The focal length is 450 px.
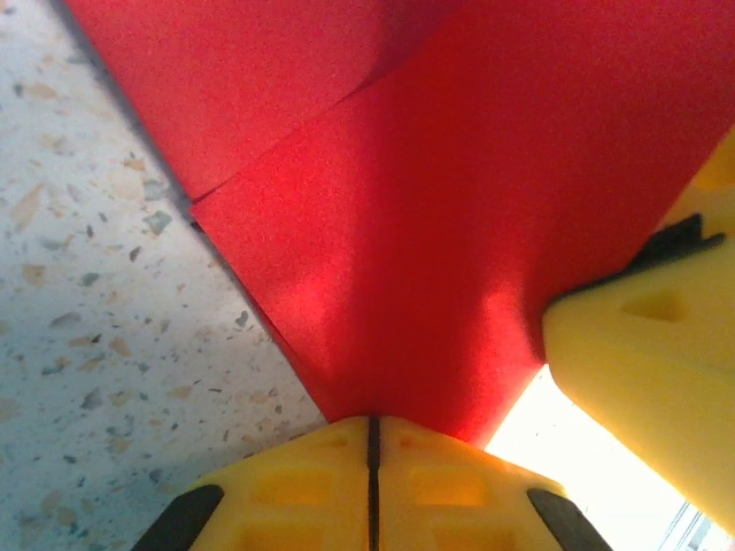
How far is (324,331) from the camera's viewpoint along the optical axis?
0.078 metres

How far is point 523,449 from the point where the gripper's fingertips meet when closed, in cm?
6.1

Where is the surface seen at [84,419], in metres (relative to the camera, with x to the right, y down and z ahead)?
(-0.040, 0.020, 0.063)

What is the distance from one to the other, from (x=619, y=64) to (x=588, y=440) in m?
0.130

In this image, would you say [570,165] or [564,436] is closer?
[570,165]

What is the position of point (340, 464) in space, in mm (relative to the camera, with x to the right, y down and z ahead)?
(-4, 29, 69)

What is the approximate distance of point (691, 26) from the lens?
6.7 centimetres

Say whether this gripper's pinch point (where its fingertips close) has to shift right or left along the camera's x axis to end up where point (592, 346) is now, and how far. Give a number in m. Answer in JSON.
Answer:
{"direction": "right", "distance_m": 0.027}

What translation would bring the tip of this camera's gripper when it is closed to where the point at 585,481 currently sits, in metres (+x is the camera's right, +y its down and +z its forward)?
(0.078, 0.041, 0.067)

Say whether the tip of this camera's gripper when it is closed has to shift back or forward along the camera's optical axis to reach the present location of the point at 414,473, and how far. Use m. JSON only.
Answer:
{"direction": "back", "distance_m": 0.026}

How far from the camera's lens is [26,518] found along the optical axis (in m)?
0.061

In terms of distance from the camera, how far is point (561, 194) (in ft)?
0.239

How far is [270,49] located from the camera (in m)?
0.060

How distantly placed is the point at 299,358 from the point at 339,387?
0.034 ft

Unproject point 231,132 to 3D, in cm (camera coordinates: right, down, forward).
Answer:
(-1.9, -2.0, 6.2)

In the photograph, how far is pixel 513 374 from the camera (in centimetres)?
8.6

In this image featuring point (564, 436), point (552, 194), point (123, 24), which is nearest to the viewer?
point (123, 24)

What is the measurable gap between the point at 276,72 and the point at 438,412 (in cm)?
6.7

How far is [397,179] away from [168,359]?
0.148ft

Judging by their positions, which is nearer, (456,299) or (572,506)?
(572,506)

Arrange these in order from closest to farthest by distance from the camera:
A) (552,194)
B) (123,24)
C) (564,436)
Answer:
(123,24) < (552,194) < (564,436)

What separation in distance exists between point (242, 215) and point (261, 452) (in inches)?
1.51

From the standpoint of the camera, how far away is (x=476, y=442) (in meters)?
0.093

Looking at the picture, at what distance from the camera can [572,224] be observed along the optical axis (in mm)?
74

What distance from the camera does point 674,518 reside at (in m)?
0.234

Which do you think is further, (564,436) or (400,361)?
(564,436)

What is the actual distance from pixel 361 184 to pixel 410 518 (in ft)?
0.156
